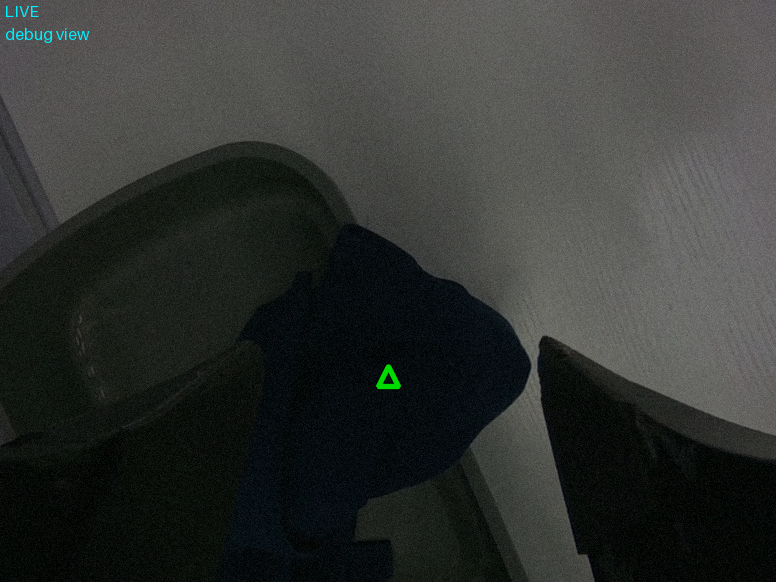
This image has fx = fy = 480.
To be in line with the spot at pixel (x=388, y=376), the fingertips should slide 0.4 centimetres to the left.
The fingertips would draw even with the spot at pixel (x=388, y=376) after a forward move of 3.4 centimetres.
